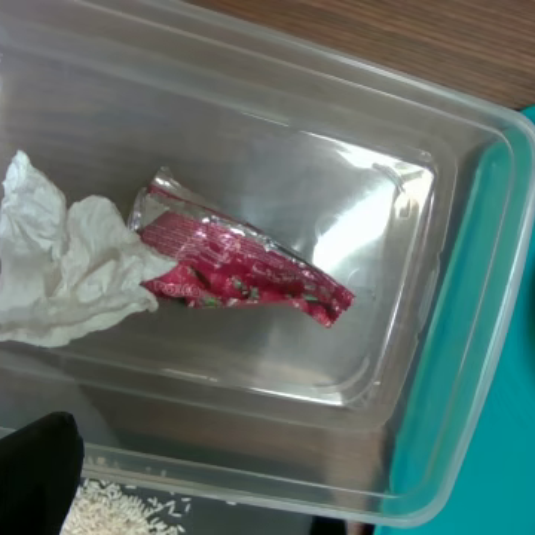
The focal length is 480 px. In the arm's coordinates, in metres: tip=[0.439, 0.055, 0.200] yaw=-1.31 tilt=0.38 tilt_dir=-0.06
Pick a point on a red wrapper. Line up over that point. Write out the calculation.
Red wrapper: pixel (238, 269)
Spot straight below the gripper: (272, 301)
Gap right in the image: about -0.018 m
Gap up in the image: about 0.018 m
Image right, in the arm's axes = (cos(yaw), sin(yaw)) = (cos(-1.31), sin(-1.31)) = (0.258, -0.966)
Image up, in the arm's axes = (-sin(yaw), cos(yaw)) = (0.966, 0.258)
Move = gap right * image right + gap up * image up = -0.018 * (0.258, -0.966) + 0.018 * (0.966, 0.258) = (0.013, 0.022) m
Goal = tip + move = (0.439, 0.055) + (0.013, 0.022) = (0.452, 0.077) m
Distance to move = sqrt(0.013^2 + 0.022^2) = 0.026 m
Lined up before the move (within 0.02 m)? 0.026 >= 0.02, so no
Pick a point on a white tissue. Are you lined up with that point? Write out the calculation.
White tissue: pixel (79, 262)
Spot straight below the gripper: (272, 301)
Gap right in the image: about -0.096 m
Gap up in the image: about 0.023 m
Image right, in the arm's axes = (cos(yaw), sin(yaw)) = (cos(-1.31), sin(-1.31)) = (0.258, -0.966)
Image up, in the arm's axes = (-sin(yaw), cos(yaw)) = (0.966, 0.258)
Move = gap right * image right + gap up * image up = -0.096 * (0.258, -0.966) + 0.023 * (0.966, 0.258) = (-0.003, 0.099) m
Goal = tip + move = (0.439, 0.055) + (-0.003, 0.099) = (0.436, 0.154) m
Distance to move = sqrt((-0.003)^2 + 0.099^2) = 0.099 m
Lined up (within 0.02 m)? 0.099 >= 0.02, so no
